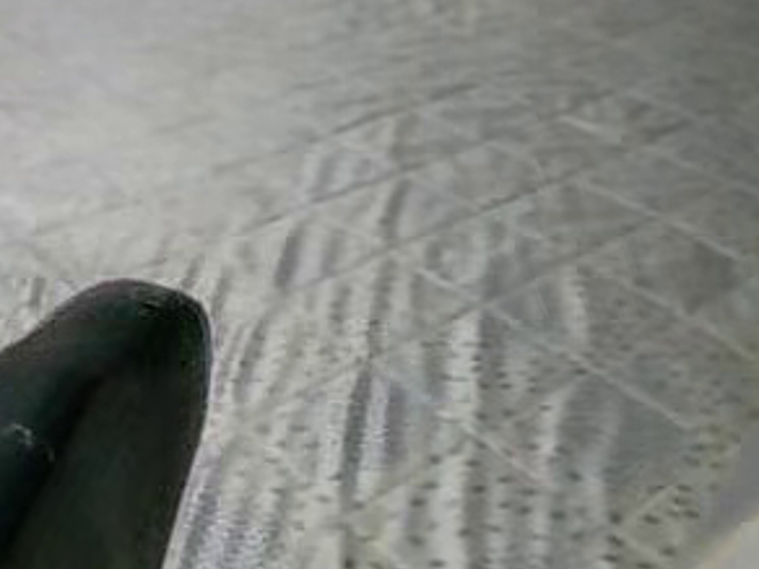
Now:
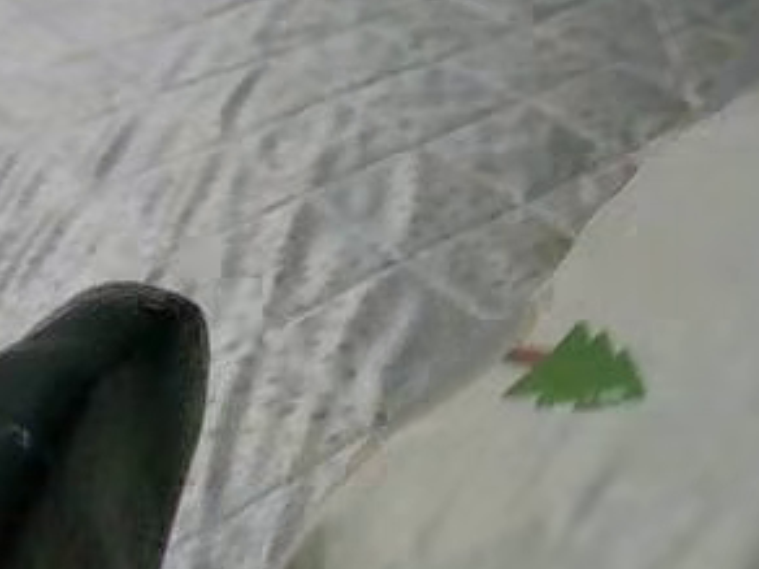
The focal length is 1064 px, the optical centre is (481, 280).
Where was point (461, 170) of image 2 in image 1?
[621, 283]
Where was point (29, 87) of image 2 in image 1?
[187, 196]
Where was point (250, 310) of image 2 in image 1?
[462, 414]
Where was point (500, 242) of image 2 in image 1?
[678, 353]
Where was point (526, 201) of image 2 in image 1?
[688, 314]
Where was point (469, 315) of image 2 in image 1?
[667, 420]
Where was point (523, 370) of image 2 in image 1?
out of view
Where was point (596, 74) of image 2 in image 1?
[718, 194]
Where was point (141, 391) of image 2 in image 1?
on the gripper
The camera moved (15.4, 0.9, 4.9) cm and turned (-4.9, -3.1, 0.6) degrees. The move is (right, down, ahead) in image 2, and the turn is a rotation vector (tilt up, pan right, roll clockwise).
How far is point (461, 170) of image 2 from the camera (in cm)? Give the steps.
Same point in image 1: (621, 283)
Lens distortion: small
Corrected for the turn = (621, 283) rotated by (4.9, 3.1, -0.6) degrees = (680, 190)
Parallax in x = 680 − 461 = 219 px
Pixels from centre = 680 − 481 = 199 px
Depth = (focal length × move right − pixels from centre × move ahead) ÷ parallax = (1064 × 15.4 − 199 × 4.9) ÷ 219 = (16385.6 − 975.1) ÷ 219 = 15410.5 ÷ 219 = 70.4 cm
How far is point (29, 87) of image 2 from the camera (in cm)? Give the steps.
Same point in image 1: (187, 196)
Lens distortion: small
Corrected for the turn = (187, 196) rotated by (4.9, 3.1, -0.6) degrees = (244, 108)
Parallax in x = 244 − 29 = 215 px
Pixels from centre = 244 − 481 = -237 px
Depth = (focal length × move right − pixels from centre × move ahead) ÷ parallax = (1064 × 15.4 − (-237) × 4.9) ÷ 215 = (16385.6 − (-1161.3)) ÷ 215 = 17546.9 ÷ 215 = 81.6 cm
